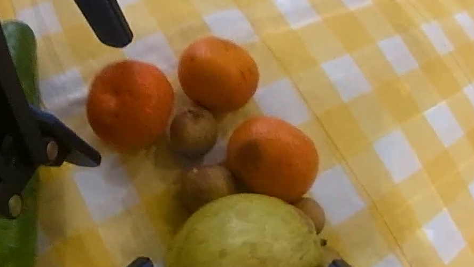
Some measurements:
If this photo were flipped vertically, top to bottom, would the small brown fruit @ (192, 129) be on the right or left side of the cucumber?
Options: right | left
right

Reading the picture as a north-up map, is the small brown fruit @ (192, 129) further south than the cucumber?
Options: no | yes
no

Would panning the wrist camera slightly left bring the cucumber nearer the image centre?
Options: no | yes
yes

